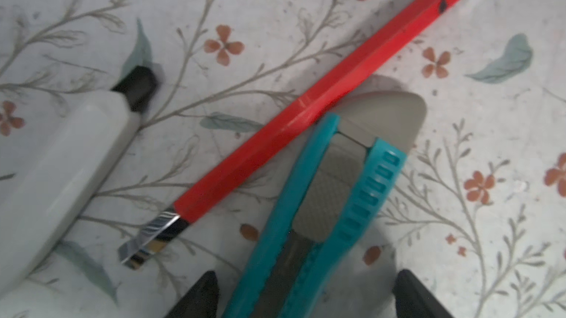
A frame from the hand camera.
* **pre-approach fingertip alignment for the teal utility knife near 335,190 (mm):** right by 10 / up by 39
* **pre-approach fingertip alignment for the red hex key near 320,95 (mm):** right by 6 / up by 63
* **depth of the teal utility knife near 335,190 (mm):** 81
* **the red hex key near 320,95 forward separation from fingertips along the tool axis (mm):** 24
